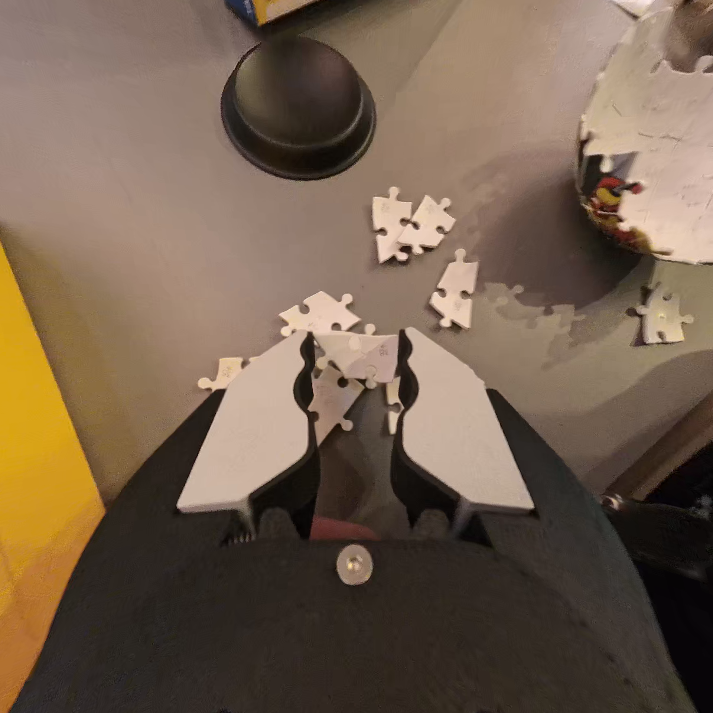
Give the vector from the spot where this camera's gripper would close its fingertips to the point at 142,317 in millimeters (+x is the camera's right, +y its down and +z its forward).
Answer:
(-110, -10, 11)

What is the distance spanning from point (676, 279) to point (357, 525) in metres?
0.24

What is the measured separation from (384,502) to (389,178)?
7.22 inches

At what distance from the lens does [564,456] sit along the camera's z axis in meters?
0.16

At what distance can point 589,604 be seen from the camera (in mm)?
48

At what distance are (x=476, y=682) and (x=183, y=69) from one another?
0.28 meters

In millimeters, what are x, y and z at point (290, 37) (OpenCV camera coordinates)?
(-38, -184, 173)

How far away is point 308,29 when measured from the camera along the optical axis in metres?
0.19

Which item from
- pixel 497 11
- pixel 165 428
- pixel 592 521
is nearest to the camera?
pixel 592 521

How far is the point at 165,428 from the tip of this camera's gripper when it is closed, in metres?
0.10

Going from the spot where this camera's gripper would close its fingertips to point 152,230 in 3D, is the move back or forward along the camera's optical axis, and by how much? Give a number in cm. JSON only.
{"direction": "forward", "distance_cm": 1.8}

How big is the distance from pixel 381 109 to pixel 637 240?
16.1 cm

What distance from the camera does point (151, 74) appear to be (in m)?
0.17

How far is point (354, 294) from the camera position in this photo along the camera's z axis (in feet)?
0.55

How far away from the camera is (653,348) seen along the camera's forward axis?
17.9cm

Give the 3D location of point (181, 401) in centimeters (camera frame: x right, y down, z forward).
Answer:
(-8.7, 2.2, 14.9)

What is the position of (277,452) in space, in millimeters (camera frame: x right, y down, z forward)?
(-19, 23, 72)

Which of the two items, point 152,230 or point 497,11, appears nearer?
point 152,230

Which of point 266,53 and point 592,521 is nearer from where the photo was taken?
point 592,521

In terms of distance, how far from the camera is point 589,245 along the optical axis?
0.611ft

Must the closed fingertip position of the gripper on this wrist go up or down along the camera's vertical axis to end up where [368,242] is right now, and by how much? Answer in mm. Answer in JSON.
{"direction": "up", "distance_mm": 55}

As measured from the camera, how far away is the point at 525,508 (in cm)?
6.1

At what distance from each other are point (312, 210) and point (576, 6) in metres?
0.25

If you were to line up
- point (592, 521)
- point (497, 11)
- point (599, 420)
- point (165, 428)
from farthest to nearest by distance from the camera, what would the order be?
1. point (497, 11)
2. point (599, 420)
3. point (165, 428)
4. point (592, 521)

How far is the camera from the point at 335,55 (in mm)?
175

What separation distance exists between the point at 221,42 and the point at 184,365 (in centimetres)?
20.0

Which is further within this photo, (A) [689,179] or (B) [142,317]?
(A) [689,179]
